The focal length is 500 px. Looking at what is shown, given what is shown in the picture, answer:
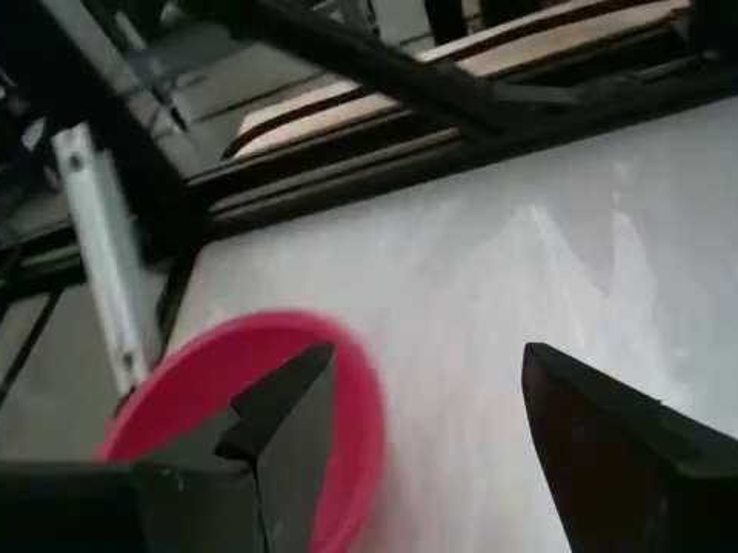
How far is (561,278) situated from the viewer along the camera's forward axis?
25.2 centimetres

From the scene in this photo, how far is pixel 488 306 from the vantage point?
256 millimetres

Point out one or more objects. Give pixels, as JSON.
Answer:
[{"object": "pink bowl", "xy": [209, 374]}]

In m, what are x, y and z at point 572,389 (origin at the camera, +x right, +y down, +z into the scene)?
(0.033, 0.018, 0.079)

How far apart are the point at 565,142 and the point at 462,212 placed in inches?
3.29

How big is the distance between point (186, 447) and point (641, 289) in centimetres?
22.7

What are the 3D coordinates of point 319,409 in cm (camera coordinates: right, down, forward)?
(-0.9, 2.3, 8.6)

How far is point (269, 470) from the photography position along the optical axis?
0.062m

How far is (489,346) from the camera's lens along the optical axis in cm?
23.9

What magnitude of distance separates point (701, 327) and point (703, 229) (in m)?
0.062

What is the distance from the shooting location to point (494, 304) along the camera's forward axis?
0.840ft

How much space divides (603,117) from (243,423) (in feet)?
1.037

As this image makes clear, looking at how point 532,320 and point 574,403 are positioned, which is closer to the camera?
point 574,403

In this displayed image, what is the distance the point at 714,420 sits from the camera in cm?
18.1

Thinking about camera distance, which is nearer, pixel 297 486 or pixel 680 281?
pixel 297 486

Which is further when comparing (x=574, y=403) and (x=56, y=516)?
(x=574, y=403)

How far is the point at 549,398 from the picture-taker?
87mm

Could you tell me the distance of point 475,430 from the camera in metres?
0.211
